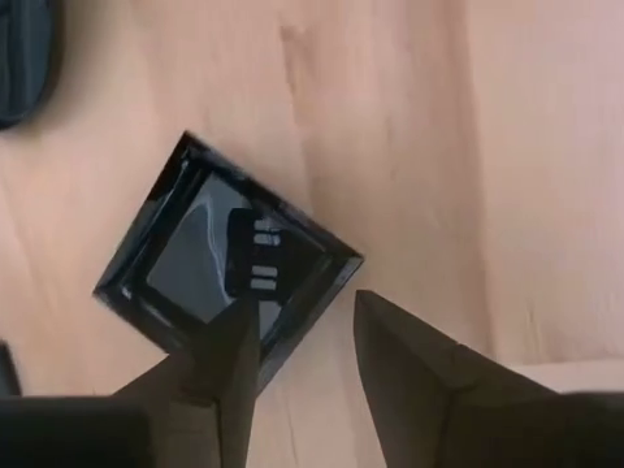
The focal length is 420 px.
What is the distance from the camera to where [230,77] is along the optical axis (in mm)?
129

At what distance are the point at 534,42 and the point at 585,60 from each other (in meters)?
0.013

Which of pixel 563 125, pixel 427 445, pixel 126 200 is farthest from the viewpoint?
pixel 126 200

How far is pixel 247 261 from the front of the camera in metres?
0.132

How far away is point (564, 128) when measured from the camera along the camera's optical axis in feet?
0.391

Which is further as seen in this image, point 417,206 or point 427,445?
point 417,206

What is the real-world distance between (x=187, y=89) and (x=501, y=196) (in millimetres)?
99

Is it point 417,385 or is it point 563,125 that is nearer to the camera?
point 417,385

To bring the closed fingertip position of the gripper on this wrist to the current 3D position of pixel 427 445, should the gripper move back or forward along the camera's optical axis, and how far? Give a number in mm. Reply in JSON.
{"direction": "back", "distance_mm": 39}

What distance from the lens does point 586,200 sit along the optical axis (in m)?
0.121

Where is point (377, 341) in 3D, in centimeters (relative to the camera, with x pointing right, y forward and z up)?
(1.3, 9.0, -2.2)

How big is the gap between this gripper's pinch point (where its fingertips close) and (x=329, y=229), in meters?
0.030

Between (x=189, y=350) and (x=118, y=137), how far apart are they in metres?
0.097

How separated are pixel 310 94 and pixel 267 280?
58mm

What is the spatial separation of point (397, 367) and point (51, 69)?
0.457ft

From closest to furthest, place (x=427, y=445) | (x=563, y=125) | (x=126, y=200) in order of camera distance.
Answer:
(x=427, y=445) < (x=563, y=125) < (x=126, y=200)

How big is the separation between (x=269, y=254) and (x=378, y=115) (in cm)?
5.2

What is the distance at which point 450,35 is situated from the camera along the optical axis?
4.71 inches

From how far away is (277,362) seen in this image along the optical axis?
0.443 feet

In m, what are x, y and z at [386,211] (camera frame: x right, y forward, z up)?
(0.022, 0.128, 0.007)

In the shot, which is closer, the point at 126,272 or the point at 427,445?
the point at 427,445

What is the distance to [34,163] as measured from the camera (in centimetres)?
14.3

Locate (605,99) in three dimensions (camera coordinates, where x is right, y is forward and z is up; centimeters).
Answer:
(7.6, 11.7, 3.5)

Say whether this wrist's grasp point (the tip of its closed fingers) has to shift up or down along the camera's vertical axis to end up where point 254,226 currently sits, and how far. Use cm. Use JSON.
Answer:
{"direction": "up", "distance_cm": 2.1}

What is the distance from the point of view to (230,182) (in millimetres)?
129

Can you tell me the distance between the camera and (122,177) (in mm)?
139

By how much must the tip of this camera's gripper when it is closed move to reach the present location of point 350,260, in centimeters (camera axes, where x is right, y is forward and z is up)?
(1.2, 1.9, 1.1)
